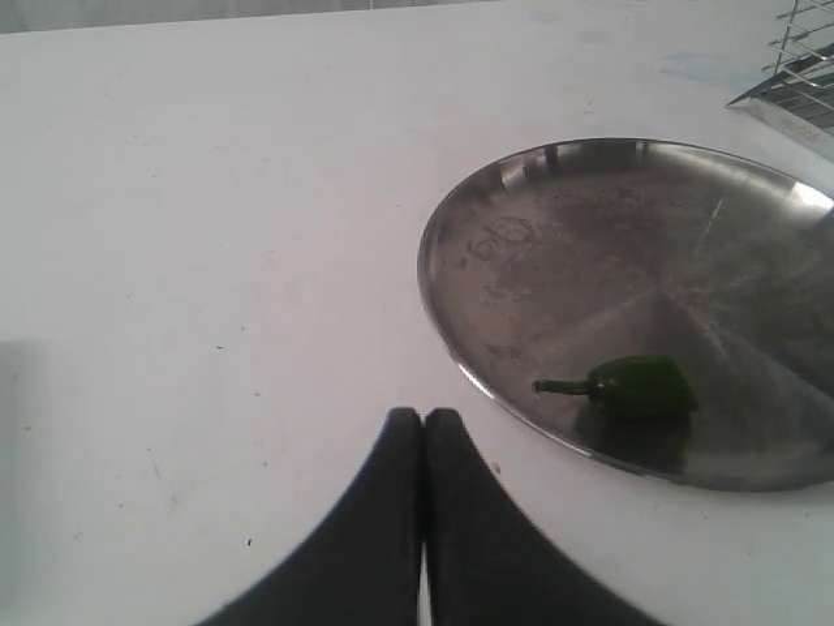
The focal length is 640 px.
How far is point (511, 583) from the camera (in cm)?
6.6
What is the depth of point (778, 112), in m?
0.481
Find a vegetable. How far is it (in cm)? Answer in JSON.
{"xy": [632, 387], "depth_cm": 26.7}
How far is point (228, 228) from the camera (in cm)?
38.4
